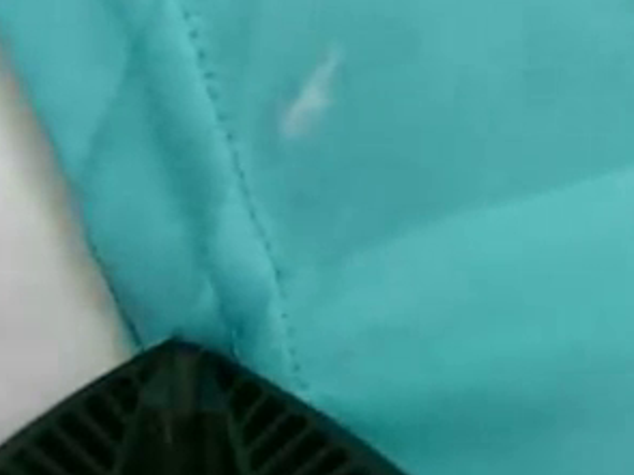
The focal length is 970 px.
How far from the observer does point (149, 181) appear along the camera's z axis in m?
0.117

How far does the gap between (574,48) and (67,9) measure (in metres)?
0.059

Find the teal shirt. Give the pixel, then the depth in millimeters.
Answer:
[463,46], 113 millimeters

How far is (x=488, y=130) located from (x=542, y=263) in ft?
0.057

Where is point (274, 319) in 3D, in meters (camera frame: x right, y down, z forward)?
(-0.005, 0.010, 0.119)

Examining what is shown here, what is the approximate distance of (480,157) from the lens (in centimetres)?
11.6

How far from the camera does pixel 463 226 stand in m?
0.118

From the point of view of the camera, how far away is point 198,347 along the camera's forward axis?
0.395 ft

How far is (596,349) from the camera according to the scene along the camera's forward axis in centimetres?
12.1

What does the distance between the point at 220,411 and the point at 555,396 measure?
0.138 feet

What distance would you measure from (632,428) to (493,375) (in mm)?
19

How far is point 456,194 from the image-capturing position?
0.118 metres

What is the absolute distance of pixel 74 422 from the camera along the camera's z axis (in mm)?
107

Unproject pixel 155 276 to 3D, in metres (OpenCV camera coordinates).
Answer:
(-0.020, 0.005, 0.119)

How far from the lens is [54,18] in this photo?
0.368 feet
